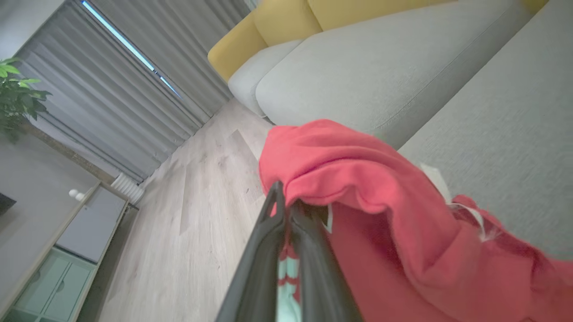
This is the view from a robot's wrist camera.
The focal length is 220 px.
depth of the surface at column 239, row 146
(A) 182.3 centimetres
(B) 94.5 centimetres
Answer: (A) 182.3 centimetres
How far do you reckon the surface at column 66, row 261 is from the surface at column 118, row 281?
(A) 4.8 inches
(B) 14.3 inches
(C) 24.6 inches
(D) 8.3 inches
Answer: (B) 14.3 inches
